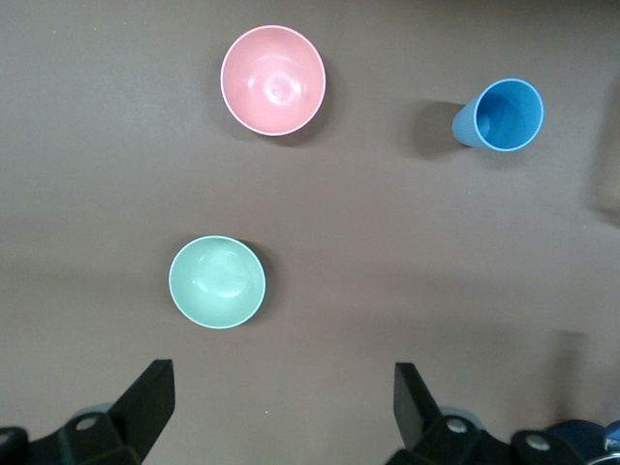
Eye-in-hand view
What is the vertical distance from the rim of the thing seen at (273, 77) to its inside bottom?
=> 3.8 cm
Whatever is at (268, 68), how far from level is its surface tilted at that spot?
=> 18°
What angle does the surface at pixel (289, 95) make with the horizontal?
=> 10°
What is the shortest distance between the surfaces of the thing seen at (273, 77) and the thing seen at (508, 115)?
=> 17.5 cm
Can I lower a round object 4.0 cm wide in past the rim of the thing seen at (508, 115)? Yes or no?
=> Yes
